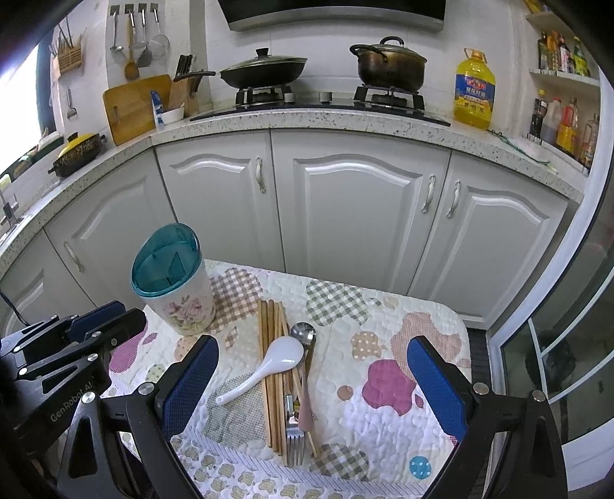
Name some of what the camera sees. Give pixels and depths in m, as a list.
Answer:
- metal spoon (303, 334): 0.331 m
- utensil holder (180, 303): 0.284 m
- metal fork (296, 445): 0.228 m
- quilted worktop (384, 307): 0.374 m
- white ceramic spoon (269, 365): 0.295 m

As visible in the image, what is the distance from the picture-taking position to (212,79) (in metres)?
0.840

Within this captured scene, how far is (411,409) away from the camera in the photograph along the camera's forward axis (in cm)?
25.2

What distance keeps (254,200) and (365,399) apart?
1.981 feet

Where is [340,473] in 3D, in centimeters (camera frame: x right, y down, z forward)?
(3.6, 23.4, 20.1)

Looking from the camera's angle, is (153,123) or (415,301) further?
(153,123)

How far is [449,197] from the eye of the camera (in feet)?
1.648

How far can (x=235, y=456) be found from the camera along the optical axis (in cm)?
21.6

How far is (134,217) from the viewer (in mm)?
615

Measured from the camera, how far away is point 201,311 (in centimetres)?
32.8

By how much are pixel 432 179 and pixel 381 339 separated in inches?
15.87

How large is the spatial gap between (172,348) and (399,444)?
14.22 inches

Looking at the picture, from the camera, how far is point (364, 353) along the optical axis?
32.1 cm

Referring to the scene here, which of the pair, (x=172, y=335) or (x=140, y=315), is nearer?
(x=140, y=315)

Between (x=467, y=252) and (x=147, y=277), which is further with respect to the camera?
(x=467, y=252)

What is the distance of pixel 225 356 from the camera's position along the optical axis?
0.322 m

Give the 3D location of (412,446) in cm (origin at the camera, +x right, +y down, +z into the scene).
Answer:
(12.8, 21.6, 21.5)

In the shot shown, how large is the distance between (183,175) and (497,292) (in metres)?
1.169
